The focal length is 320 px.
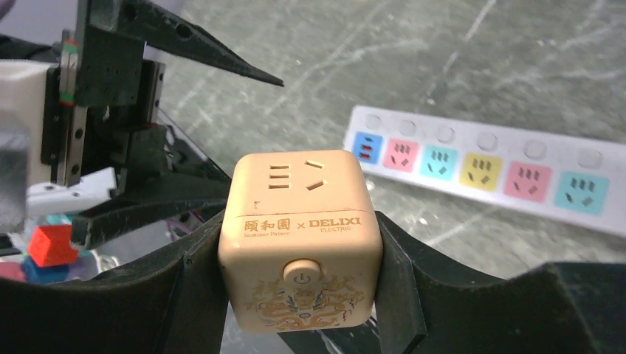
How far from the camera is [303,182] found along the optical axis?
0.124 metres

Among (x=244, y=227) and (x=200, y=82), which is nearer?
(x=244, y=227)

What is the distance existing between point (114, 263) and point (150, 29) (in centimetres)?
57.2

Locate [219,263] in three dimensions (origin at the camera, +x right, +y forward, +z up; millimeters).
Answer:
(-32, 103, -29)

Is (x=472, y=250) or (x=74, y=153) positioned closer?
(x=74, y=153)

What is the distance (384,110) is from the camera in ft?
1.238

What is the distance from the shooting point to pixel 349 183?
12.4 cm

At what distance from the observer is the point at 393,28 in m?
0.412

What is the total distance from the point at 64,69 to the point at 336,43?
35.6 centimetres

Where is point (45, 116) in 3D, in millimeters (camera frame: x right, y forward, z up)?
(-132, 153, 28)

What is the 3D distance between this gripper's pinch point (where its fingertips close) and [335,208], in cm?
3.9

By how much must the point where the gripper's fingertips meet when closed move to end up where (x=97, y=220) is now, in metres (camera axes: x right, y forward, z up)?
(-0.116, 0.024, -0.006)

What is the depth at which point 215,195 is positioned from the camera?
0.787ft

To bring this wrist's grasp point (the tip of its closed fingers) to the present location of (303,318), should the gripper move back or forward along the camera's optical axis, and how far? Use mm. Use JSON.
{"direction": "back", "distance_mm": 30}

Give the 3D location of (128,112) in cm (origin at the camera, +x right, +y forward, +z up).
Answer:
(-12.8, 21.5, 4.3)

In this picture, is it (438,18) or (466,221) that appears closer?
(466,221)

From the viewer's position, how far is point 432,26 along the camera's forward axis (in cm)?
38.8

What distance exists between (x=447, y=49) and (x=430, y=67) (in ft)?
0.092

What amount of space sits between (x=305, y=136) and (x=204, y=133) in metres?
0.205

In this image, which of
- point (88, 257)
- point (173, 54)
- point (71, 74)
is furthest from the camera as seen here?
point (88, 257)

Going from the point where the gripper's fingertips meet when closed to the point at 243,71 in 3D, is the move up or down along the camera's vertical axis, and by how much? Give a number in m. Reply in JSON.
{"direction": "up", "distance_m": 0.088}

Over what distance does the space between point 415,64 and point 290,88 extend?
18.3 cm

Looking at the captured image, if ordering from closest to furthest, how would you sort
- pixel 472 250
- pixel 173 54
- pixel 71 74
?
pixel 71 74 → pixel 173 54 → pixel 472 250

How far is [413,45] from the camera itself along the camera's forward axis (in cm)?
39.7

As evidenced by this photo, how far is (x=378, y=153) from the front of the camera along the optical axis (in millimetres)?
377

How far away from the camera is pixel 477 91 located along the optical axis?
360 mm

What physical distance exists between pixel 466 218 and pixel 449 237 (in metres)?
0.029
